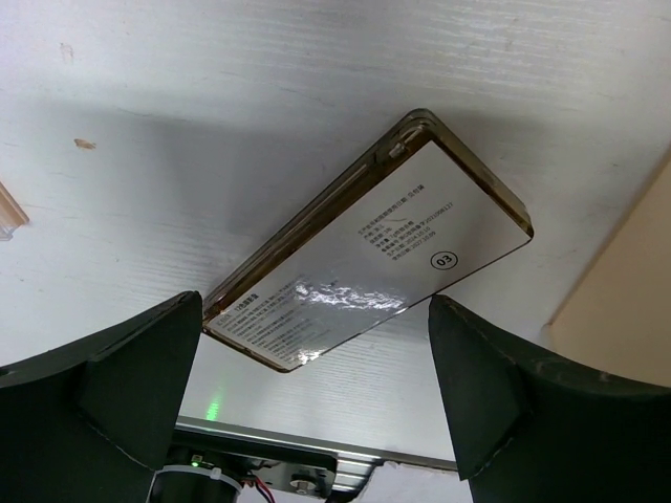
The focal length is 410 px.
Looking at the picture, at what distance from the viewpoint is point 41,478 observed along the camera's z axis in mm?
71

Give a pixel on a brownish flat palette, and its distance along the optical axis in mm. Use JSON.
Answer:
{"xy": [367, 257], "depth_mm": 136}

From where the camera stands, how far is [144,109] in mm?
118

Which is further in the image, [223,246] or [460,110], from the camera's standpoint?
[223,246]

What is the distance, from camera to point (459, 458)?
0.367 ft

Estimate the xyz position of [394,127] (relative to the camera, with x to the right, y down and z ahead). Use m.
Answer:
(0.018, -0.034, 0.110)

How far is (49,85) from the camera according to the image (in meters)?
0.116

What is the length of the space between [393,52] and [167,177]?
0.265 feet

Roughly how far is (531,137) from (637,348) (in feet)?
0.202

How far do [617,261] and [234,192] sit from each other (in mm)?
119

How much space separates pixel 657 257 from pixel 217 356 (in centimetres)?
18.7

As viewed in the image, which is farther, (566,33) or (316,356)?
(316,356)

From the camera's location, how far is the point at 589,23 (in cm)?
8.8

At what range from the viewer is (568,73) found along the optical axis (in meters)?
0.096

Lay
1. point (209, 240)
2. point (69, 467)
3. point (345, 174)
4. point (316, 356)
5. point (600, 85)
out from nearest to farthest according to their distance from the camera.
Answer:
point (69, 467) < point (600, 85) < point (345, 174) < point (209, 240) < point (316, 356)

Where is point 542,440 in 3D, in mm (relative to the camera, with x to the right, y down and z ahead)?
(36, 31, 68)

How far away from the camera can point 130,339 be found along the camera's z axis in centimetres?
9.8

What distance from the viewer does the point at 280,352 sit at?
18.5 cm
